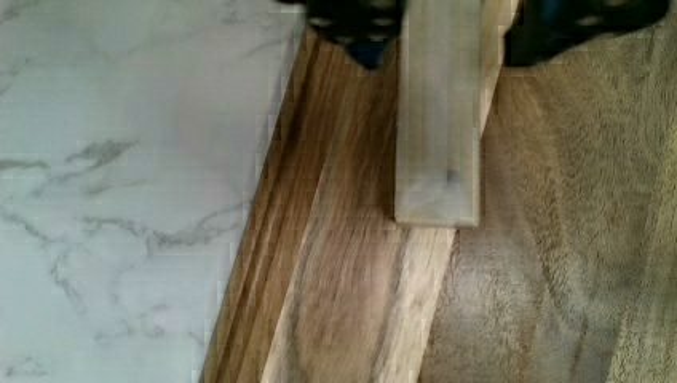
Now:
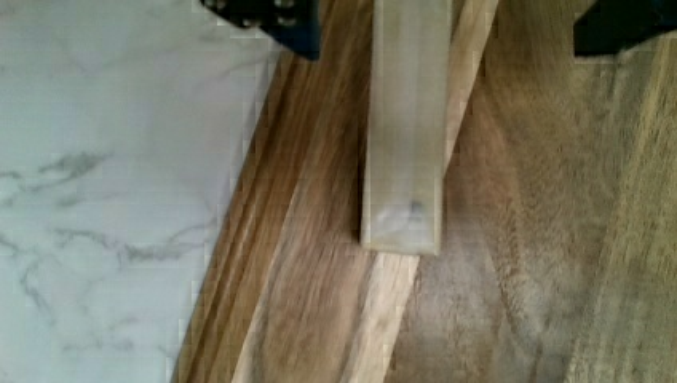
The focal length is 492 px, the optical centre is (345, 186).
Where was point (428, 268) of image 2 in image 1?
[465, 244]
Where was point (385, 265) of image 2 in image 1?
[419, 241]
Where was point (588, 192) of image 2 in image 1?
[630, 158]
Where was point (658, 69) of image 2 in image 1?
out of view
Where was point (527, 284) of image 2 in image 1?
[570, 257]
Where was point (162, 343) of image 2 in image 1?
[193, 330]
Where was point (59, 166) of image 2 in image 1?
[85, 154]
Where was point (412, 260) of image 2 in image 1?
[448, 235]
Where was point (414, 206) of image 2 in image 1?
[450, 175]
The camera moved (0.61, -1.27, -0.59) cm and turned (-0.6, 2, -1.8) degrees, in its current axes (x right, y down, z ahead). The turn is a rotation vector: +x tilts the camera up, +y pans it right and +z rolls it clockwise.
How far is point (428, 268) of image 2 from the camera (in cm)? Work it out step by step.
In image 1: (465, 244)
Lens distortion: small
Corrected for the turn = (465, 244) rotated by (0.6, -2, 1.8) degrees = (445, 242)
Shift in y = 242 - 268 = -26 px
Pixels from centre = 242 - 186 = 56 px
Depth = (focal length × move down - pixels from centre × move ahead) / shift = (492 × (-1.27) - 56 × (-0.59)) / (-26) = (-624.84 - (-33.04)) / (-26) = -591.8 / (-26) = 22.8 cm
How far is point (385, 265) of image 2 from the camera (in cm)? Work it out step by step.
In image 1: (419, 241)
Lens distortion: small
Corrected for the turn = (419, 241) rotated by (0.6, -2, 1.8) degrees = (400, 238)
Shift in y = 238 - 265 = -27 px
Pixels from centre = 238 - 186 = 52 px
Depth = (focal length × move down - pixels from centre × move ahead) / shift = (492 × (-1.27) - 52 × (-0.59)) / (-27) = (-624.84 - (-30.68)) / (-27) = -594.16 / (-27) = 22.0 cm
